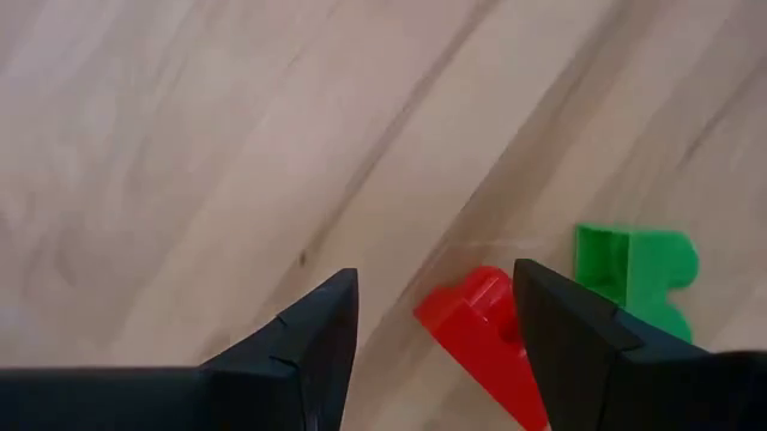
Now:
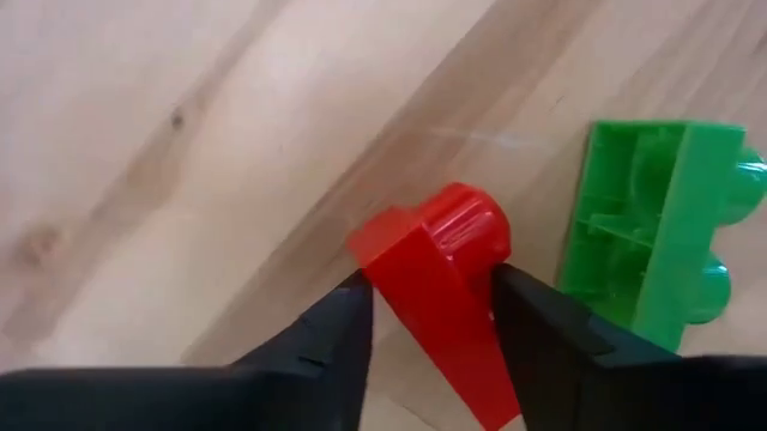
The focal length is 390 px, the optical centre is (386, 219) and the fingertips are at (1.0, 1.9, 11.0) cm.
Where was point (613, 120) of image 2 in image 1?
[589, 224]
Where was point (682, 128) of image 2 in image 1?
[628, 237]
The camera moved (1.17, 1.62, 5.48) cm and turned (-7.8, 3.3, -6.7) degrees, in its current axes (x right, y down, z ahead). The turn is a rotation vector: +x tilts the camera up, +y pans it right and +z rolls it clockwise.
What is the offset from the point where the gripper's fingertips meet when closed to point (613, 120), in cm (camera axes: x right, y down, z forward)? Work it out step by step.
In image 1: (589, 224)
Lens distortion: small
Without the rotation = (589, 224) rotated by (7.8, -3.3, 6.7) degrees = (563, 193)
Parallax in y = 193 - 120 = 73 px
Pixels from centre = 193 - 219 = -26 px
Depth = (focal length * move down - pixels from centre * move ahead) / parallax = (390 * 1.62 - (-26) * 5.48) / 73 = (631.8 - (-142.48)) / 73 = 774.28 / 73 = 10.6 cm
Right of the camera = (x - centre x) * depth / focal length = (613 - 386) * 10.6 / 390 = 6.2 cm
Down from the camera = (y - centre y) * depth / focal length = (120 - 219) * 10.6 / 390 = -2.7 cm
Offset = (right, down, depth) - fingertips = (6.2, -2.7, 10.6) - (1.0, 1.9, 11.0) = (5.2, -4.6, -0.4) cm
Between the fingers? no
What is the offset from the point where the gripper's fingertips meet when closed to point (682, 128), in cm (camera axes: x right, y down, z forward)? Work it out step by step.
In image 1: (628, 237)
Lens distortion: small
Without the rotation = (628, 237) rotated by (7.8, -3.3, 6.7) degrees = (597, 210)
Parallax in x = 597 - 682 = -85 px
Pixels from centre = 597 - 386 = 211 px
Depth = (focal length * move right - pixels from centre * move ahead) / parallax = (390 * 1.17 - 211 * 5.48) / (-85) = (456.3 - 1156.28) / (-85) = -699.98 / (-85) = 8.2 cm
Right of the camera = (x - centre x) * depth / focal length = (682 - 386) * 8.2 / 390 = 6.2 cm
Down from the camera = (y - centre y) * depth / focal length = (128 - 219) * 8.2 / 390 = -1.9 cm
Offset = (right, down, depth) - fingertips = (6.2, -1.9, 8.2) - (1.0, 1.9, 11.0) = (5.2, -3.8, -2.8) cm
Between the fingers? no
